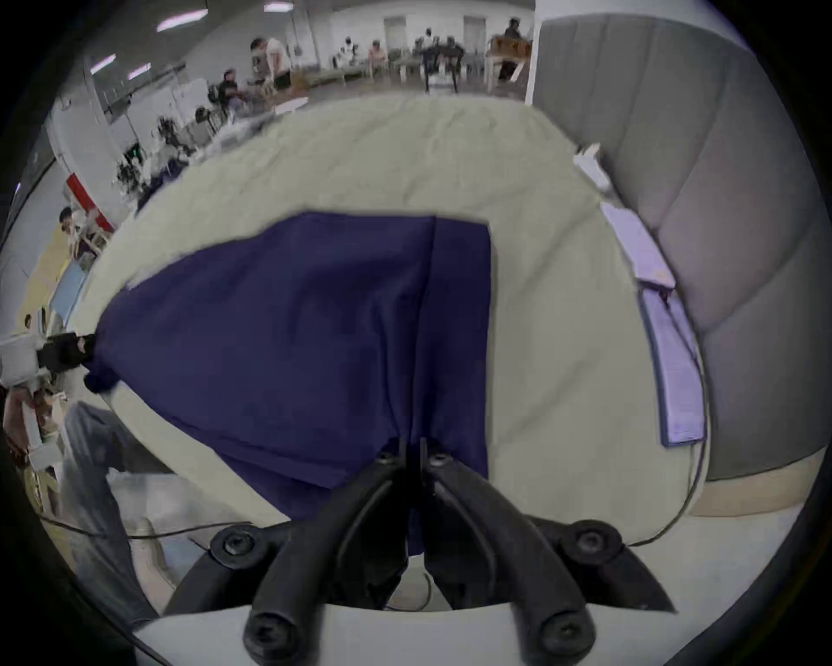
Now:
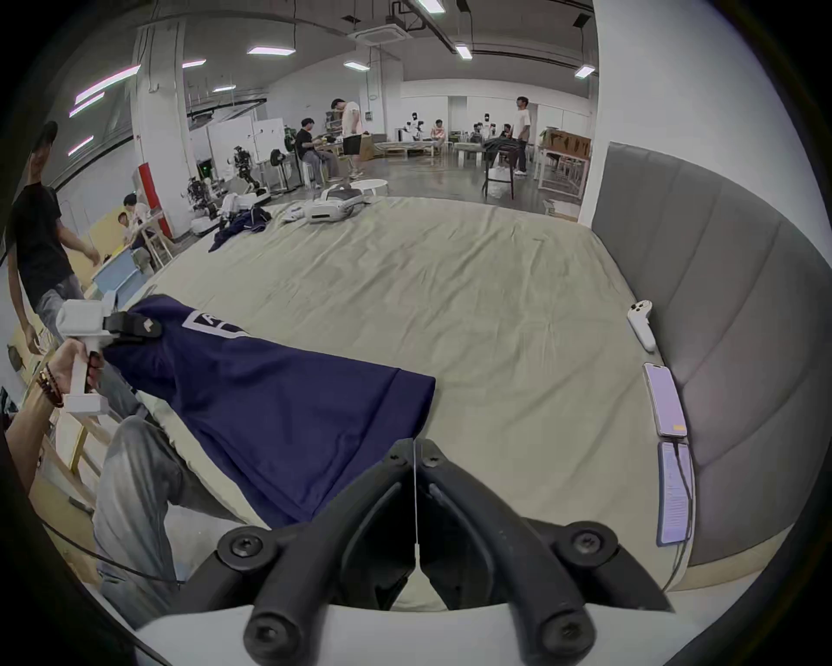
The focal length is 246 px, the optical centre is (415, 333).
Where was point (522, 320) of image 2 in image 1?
[421, 162]
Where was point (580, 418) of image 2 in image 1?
[501, 248]
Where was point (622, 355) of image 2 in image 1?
[564, 191]
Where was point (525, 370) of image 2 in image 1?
[417, 202]
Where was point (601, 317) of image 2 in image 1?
[533, 159]
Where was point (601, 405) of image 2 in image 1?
[535, 235]
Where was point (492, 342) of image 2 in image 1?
[376, 184]
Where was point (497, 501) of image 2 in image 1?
on the gripper
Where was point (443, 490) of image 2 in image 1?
on the gripper
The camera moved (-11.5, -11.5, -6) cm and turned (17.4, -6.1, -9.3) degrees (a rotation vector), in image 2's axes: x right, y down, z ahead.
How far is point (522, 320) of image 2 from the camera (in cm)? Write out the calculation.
Match in image 1: (421, 162)
Lens distortion: too large to triangulate
Estimated depth ≈ 41.2 cm
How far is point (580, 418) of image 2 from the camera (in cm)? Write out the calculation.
Match in image 1: (501, 248)
Lens distortion: too large to triangulate
Estimated depth ≈ 27.7 cm
